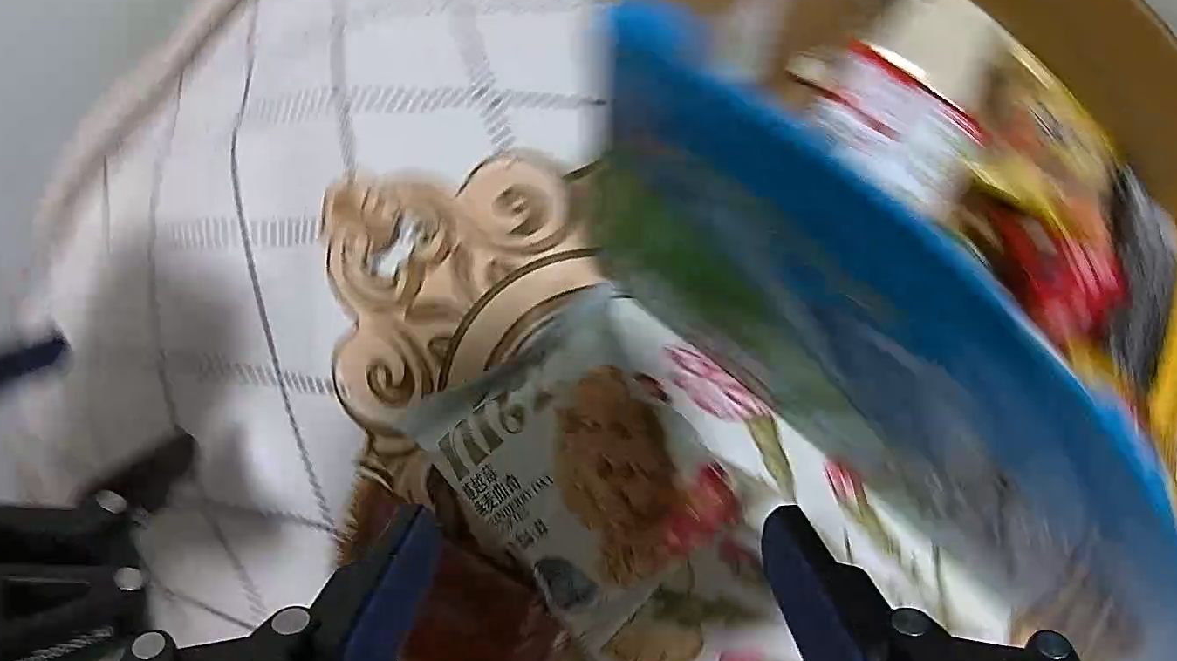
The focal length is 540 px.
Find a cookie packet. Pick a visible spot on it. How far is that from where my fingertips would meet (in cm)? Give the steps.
Where the fingertips would meet: pixel (598, 516), depth: about 12.9 cm
Cookie packet: pixel (585, 480), depth: about 16.0 cm
Ahead = object depth - fingertip depth = 16.0 - 12.9 = 3.1 cm
Right of the fingertips: about -0.4 cm
Down from the fingertips: about -0.3 cm
Total distance = sqrt(ahead^2 + right^2 + down^2) = sqrt(3.1^2 + (-0.4)^2 + (-0.3)^2) = 3.1 cm
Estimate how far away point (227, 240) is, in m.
0.177
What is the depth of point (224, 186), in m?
0.180
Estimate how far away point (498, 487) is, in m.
0.161
